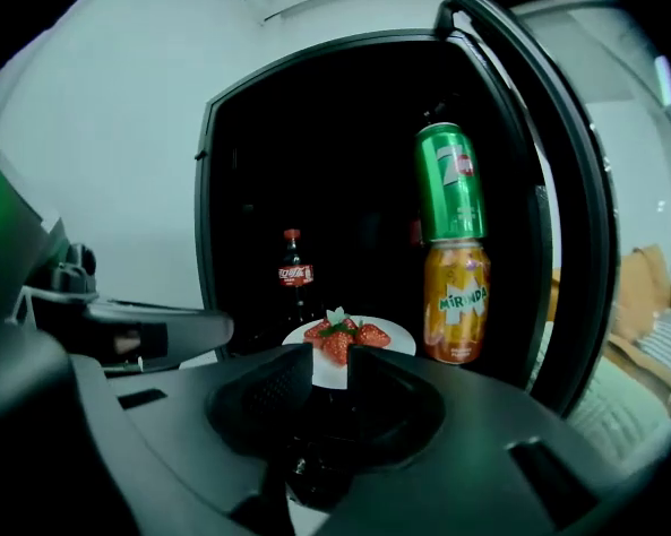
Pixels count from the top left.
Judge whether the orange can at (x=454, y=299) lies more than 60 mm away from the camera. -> yes
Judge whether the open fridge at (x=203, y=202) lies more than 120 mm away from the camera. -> yes
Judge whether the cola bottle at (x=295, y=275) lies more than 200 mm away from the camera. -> yes
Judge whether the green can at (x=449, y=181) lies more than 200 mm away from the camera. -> no
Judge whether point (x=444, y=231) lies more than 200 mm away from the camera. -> no
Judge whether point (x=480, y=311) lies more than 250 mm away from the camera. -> no
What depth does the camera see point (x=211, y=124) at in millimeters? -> 158 mm
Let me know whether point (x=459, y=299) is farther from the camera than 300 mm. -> no
